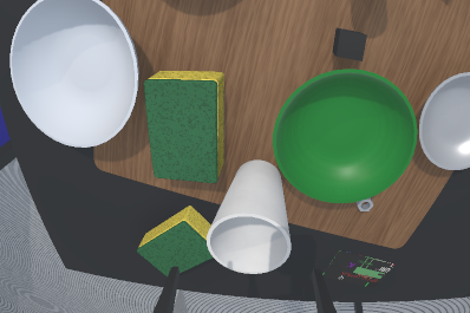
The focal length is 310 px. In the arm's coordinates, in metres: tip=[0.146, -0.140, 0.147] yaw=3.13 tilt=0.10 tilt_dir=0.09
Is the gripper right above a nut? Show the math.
Nut: at (366, 206)
Where the gripper would land: (268, 115)
Gap right in the picture ≈ 0.113 m
Gap up in the picture ≈ -0.095 m
Picture right, in the arm's axes = (cos(yaw), sin(yaw)) = (cos(3.13), sin(3.13)) = (-1.000, 0.012)
Picture up, in the arm's axes = (-sin(yaw), cos(yaw)) = (-0.012, -1.000)
Move = gap right * picture right + gap up * picture up = 0.113 * (-1.000, 0.012) + (-0.095) * (-0.012, -1.000) = (-0.112, 0.096) m
Goal = tip + move = (0.146, -0.140) + (-0.112, 0.096) = (0.034, -0.044) m
Length of the move = sqrt((-0.112)^2 + 0.096^2) = 0.148 m
Lined up (within 0.02 m)? 0.148 >= 0.02, so no
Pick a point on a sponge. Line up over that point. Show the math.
Sponge: at (185, 124)
Where the gripper would land: (268, 115)
Gap right in the picture ≈ -0.069 m
Gap up in the picture ≈ 0.003 m
Picture right, in the arm's axes = (cos(yaw), sin(yaw)) = (cos(3.13), sin(3.13)) = (-1.000, 0.012)
Picture up, in the arm's axes = (-sin(yaw), cos(yaw)) = (-0.012, -1.000)
Move = gap right * picture right + gap up * picture up = -0.069 * (-1.000, 0.012) + 0.003 * (-0.012, -1.000) = (0.069, -0.004) m
Goal = tip + move = (0.146, -0.140) + (0.069, -0.004) = (0.215, -0.144) m
Length of the move = sqrt(0.069^2 + (-0.004)^2) = 0.069 m
Lined up before the move (within 0.02 m)? 0.069 >= 0.02, so no
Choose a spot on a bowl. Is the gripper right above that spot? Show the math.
Bowl: at (345, 136)
Where the gripper would land: (268, 115)
Gap right in the picture ≈ 0.074 m
Gap up in the picture ≈ -0.014 m
Picture right, in the arm's axes = (cos(yaw), sin(yaw)) = (cos(3.13), sin(3.13)) = (-1.000, 0.012)
Picture up, in the arm's axes = (-sin(yaw), cos(yaw)) = (-0.012, -1.000)
Move = gap right * picture right + gap up * picture up = 0.074 * (-1.000, 0.012) + (-0.014) * (-0.012, -1.000) = (-0.074, 0.015) m
Goal = tip + move = (0.146, -0.140) + (-0.074, 0.015) = (0.072, -0.125) m
Length of the move = sqrt((-0.074)^2 + 0.015^2) = 0.076 m
Lined up (within 0.02 m)? 0.076 >= 0.02, so no
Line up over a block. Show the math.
Block: at (348, 44)
Where the gripper would land: (268, 115)
Gap right in the picture ≈ 0.062 m
Gap up in the picture ≈ 0.076 m
Picture right, in the arm's axes = (cos(yaw), sin(yaw)) = (cos(3.13), sin(3.13)) = (-1.000, 0.012)
Picture up, in the arm's axes = (-sin(yaw), cos(yaw)) = (-0.012, -1.000)
Move = gap right * picture right + gap up * picture up = 0.062 * (-1.000, 0.012) + 0.076 * (-0.012, -1.000) = (-0.063, -0.075) m
Goal = tip + move = (0.146, -0.140) + (-0.063, -0.075) = (0.083, -0.215) m
Length of the move = sqrt((-0.063)^2 + (-0.075)^2) = 0.098 m
Lined up before the move (within 0.02 m)? 0.098 >= 0.02, so no
